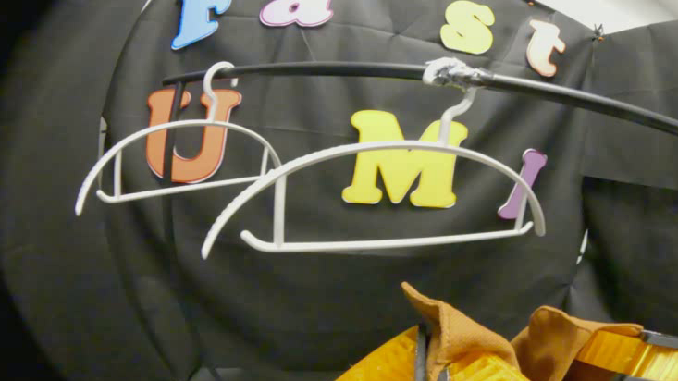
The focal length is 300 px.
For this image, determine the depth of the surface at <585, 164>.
The surface at <585, 164> has a depth from the camera of 761mm.
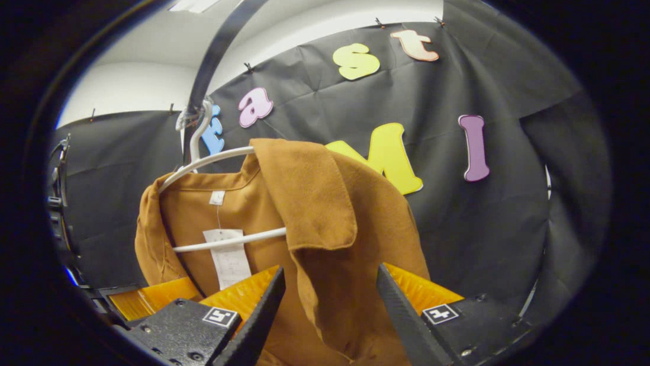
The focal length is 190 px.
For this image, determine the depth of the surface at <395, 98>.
The surface at <395, 98> has a depth from the camera of 699mm.
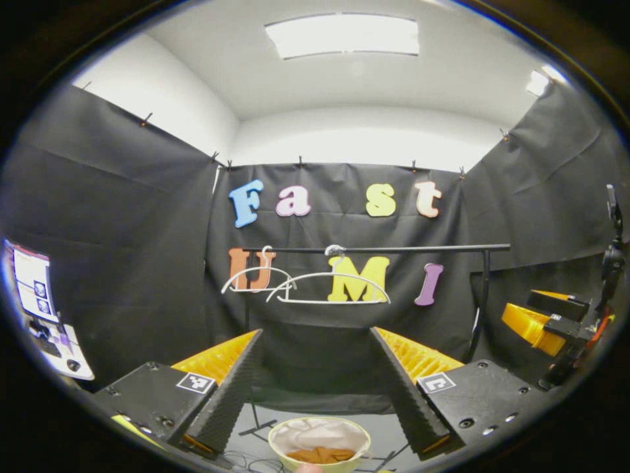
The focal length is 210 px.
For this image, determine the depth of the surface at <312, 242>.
The surface at <312, 242> has a depth from the camera of 1180mm.
